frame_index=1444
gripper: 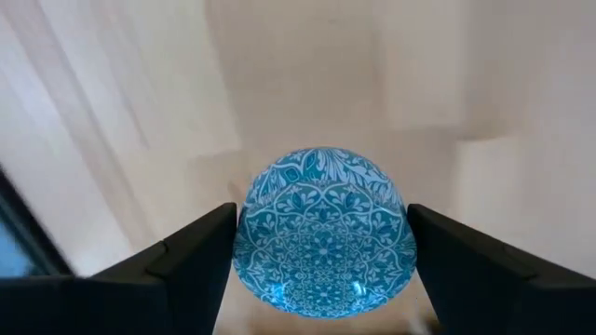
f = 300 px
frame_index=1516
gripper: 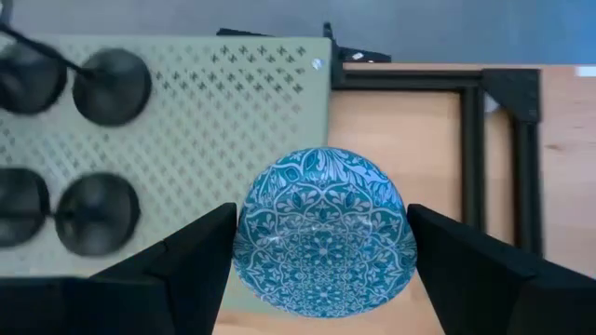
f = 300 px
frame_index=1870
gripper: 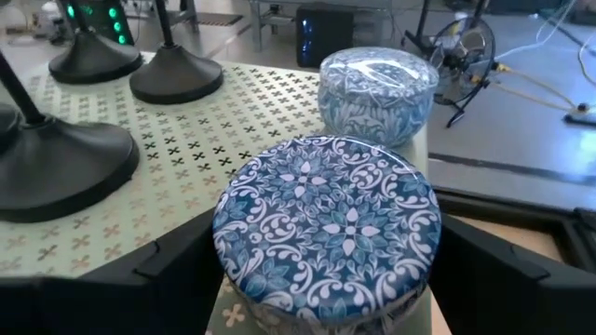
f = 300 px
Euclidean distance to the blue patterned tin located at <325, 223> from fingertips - 0.031m.
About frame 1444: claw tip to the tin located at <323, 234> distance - 0.017m.
